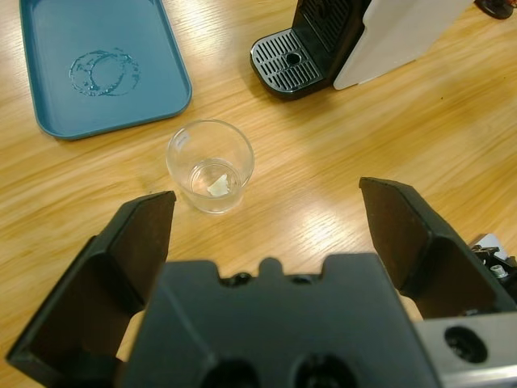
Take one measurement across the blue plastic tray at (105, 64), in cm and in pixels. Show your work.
Real size: about 17.2 cm
Edges: (29, 72), (177, 47)
Size in the image = sqrt((177 - 29)^2 + (72 - 47)^2) = 150 px
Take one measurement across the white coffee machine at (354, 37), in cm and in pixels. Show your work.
Real size: about 27.0 cm
Edges: (251, 59), (458, 15)
Size in the image = sqrt((458 - 251)^2 + (59 - 15)^2) = 212 px
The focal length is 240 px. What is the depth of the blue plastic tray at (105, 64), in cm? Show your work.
Distance = focal length * real size / size in the image = 240 * 17.2 / 150 = 27.5 cm
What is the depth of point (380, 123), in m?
0.338
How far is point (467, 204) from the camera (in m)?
0.334
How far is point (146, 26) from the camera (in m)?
0.306
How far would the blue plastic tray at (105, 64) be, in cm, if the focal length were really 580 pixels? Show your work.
Distance = focal length * real size / size in the image = 580 * 17.2 / 150 = 66.5 cm
